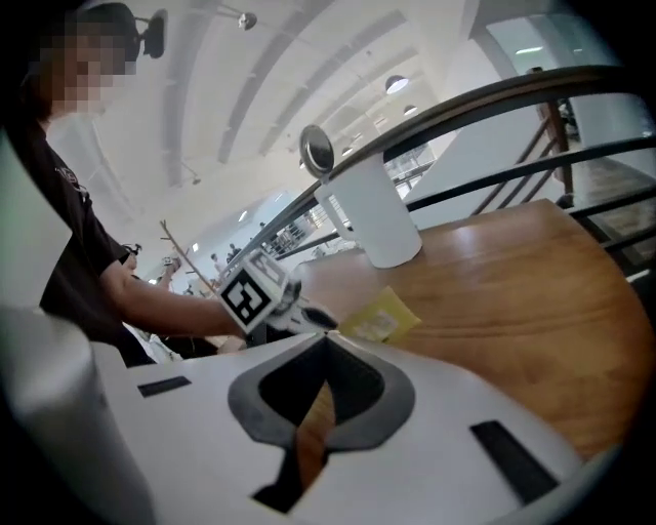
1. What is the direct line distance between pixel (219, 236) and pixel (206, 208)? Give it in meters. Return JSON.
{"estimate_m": 0.92}
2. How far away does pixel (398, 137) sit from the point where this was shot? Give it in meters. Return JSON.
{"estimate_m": 0.34}
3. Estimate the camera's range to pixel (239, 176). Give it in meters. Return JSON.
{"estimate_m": 4.10}
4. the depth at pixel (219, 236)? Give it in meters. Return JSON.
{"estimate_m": 4.16}
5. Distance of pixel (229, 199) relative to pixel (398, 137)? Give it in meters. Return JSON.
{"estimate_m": 5.16}
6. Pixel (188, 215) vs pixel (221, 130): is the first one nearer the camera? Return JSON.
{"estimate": false}
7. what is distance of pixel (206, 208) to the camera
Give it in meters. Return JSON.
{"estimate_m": 3.68}
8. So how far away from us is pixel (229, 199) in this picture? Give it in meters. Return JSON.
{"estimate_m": 4.09}
